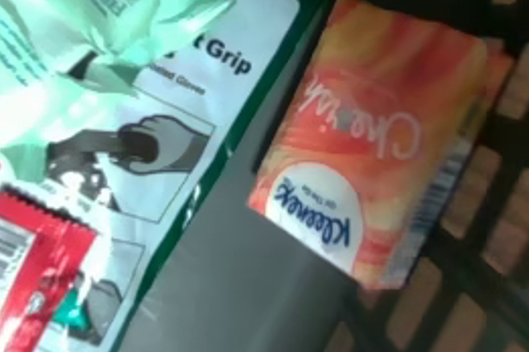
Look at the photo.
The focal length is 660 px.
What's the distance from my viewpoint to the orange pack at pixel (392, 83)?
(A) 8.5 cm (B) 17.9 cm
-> B
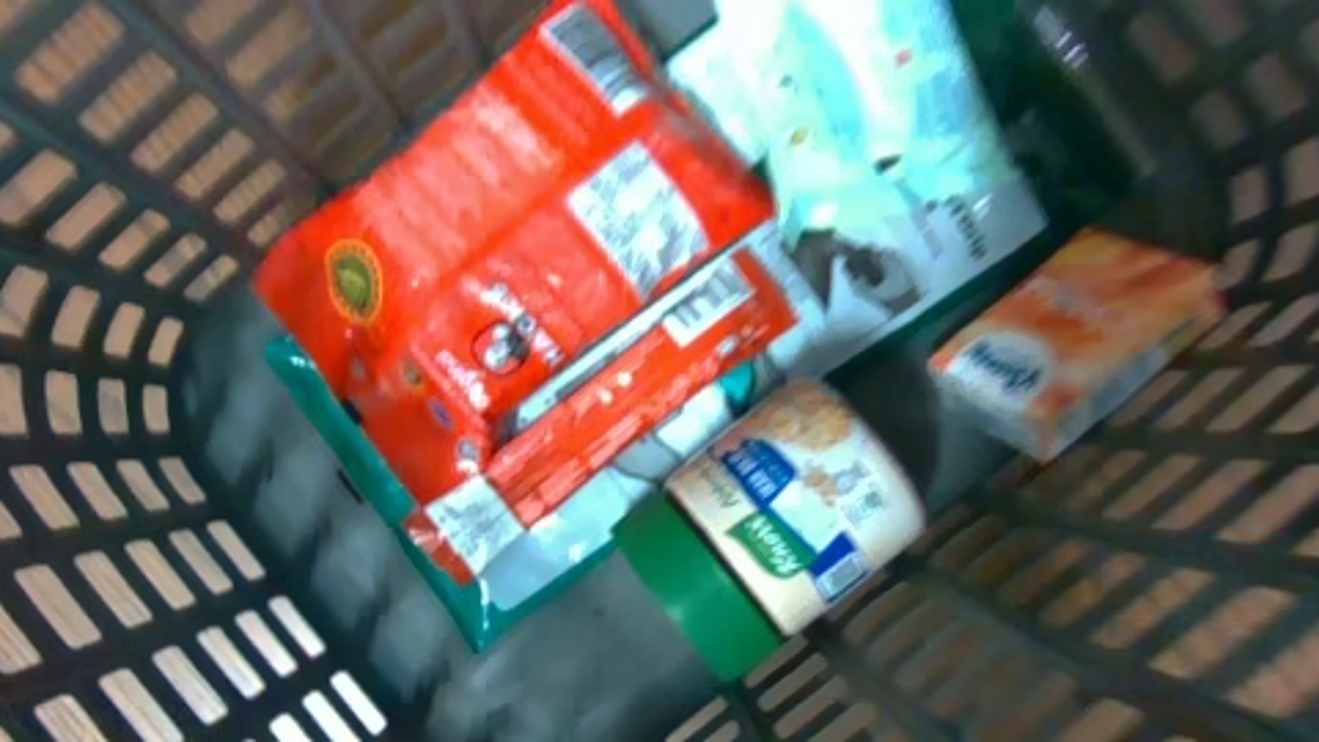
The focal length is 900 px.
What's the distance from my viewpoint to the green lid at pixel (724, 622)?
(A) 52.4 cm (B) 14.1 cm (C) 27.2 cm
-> C
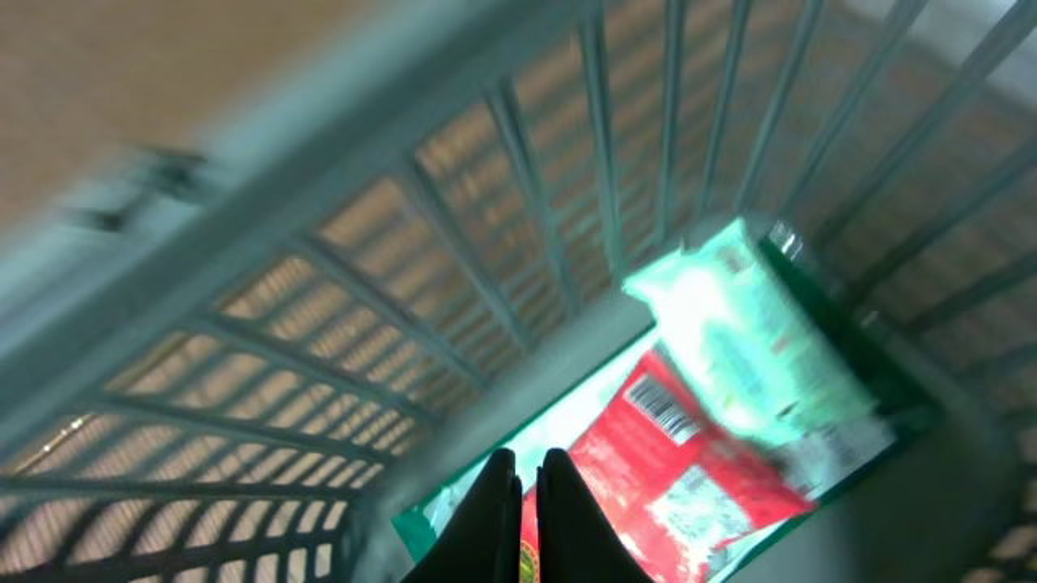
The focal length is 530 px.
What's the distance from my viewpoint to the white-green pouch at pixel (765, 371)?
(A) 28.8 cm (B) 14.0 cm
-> A
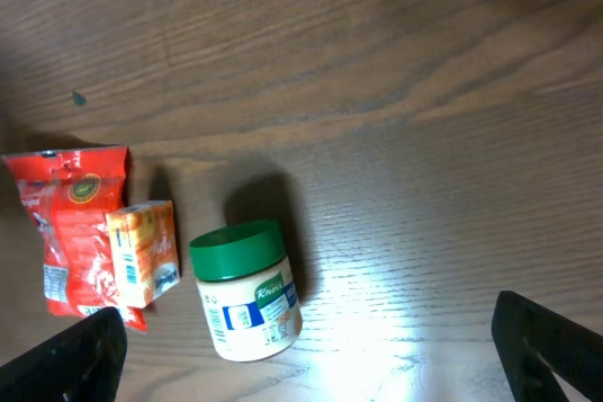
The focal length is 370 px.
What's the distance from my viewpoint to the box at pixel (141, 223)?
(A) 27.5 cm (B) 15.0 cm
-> A
